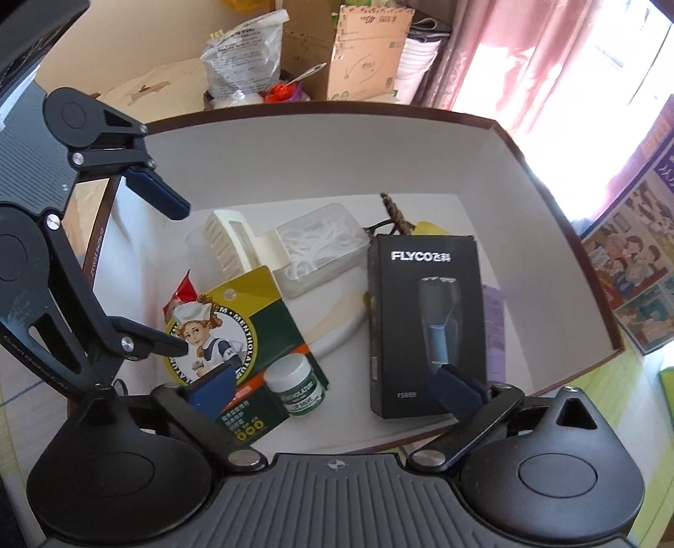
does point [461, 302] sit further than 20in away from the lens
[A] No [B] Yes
A

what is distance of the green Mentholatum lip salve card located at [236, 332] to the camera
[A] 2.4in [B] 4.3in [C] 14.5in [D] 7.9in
D

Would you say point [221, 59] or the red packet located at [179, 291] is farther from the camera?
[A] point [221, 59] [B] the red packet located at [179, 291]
A

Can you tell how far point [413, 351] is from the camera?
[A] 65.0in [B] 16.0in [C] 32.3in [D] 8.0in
D

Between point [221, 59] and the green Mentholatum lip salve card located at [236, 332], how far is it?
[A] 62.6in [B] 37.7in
B

